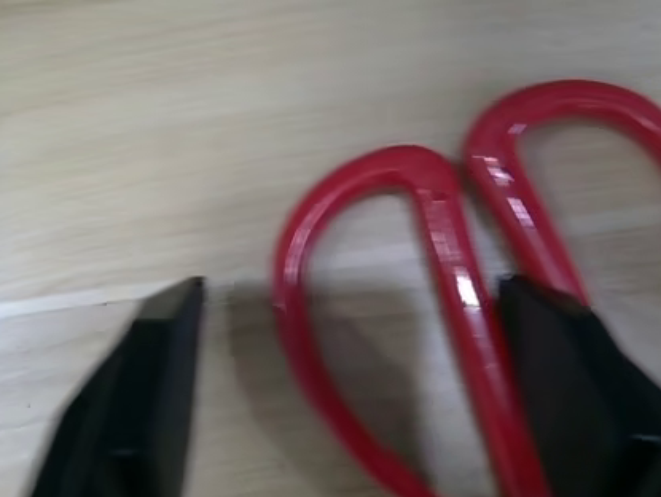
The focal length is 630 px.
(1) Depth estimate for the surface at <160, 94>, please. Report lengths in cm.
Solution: Around 13.9 cm.
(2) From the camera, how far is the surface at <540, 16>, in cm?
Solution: Around 13.4 cm.
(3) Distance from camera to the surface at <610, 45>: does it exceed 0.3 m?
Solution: No.
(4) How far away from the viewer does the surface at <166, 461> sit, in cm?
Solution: Around 9.6 cm.
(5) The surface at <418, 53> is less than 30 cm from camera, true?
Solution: Yes.
